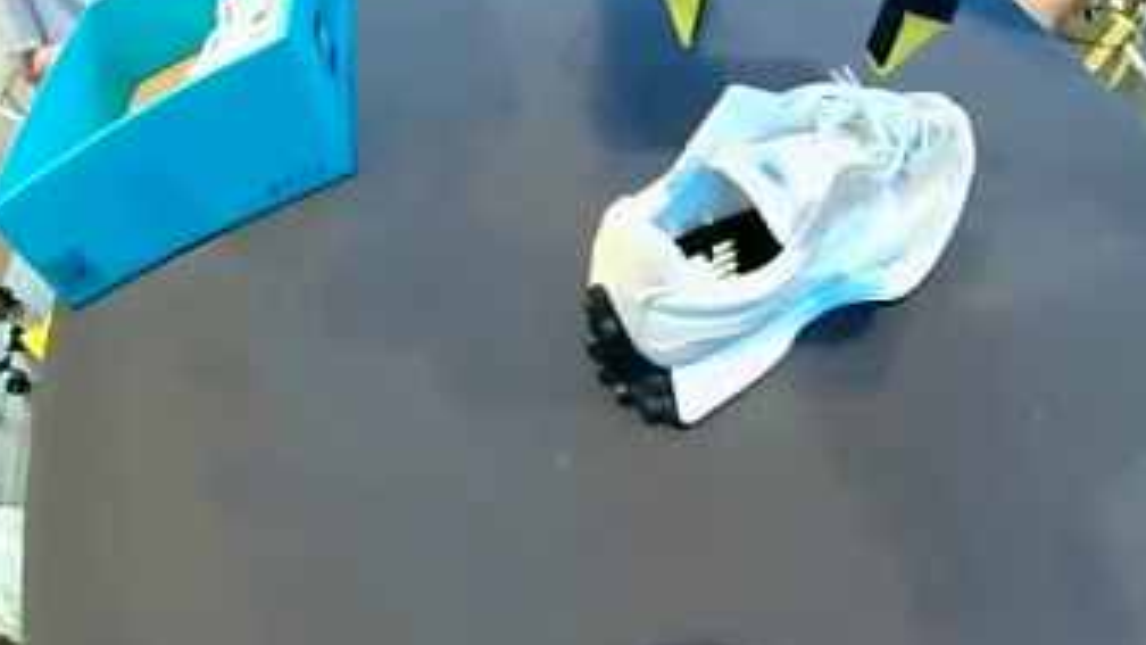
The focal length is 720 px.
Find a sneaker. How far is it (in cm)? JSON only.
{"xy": [772, 220], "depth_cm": 34.0}
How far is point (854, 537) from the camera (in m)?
0.360
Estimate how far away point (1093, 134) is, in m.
0.496
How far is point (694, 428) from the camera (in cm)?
39.2
